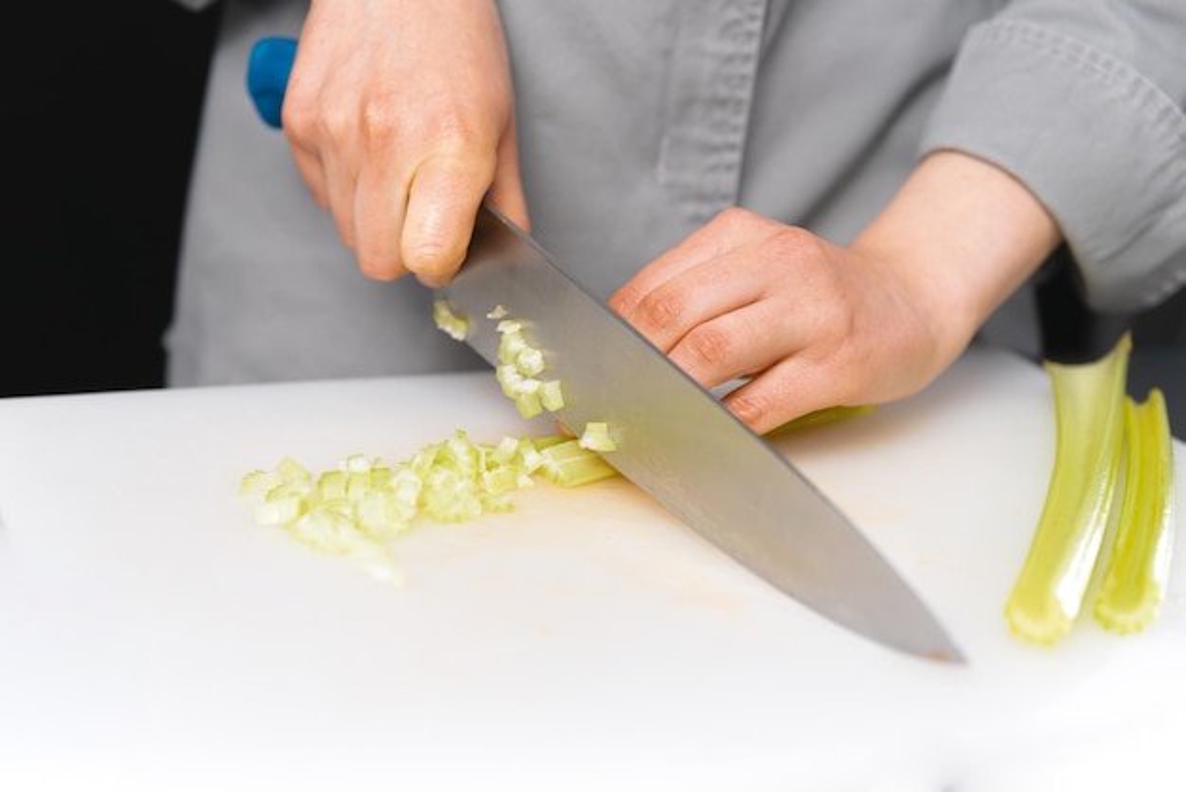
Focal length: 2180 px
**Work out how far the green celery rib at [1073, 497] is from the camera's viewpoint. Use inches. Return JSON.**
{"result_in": 27.1}

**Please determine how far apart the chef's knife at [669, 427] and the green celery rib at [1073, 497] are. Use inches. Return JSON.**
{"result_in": 5.2}

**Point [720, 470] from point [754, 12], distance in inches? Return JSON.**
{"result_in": 8.0}

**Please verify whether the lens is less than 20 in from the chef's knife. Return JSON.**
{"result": false}

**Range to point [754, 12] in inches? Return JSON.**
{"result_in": 30.7}

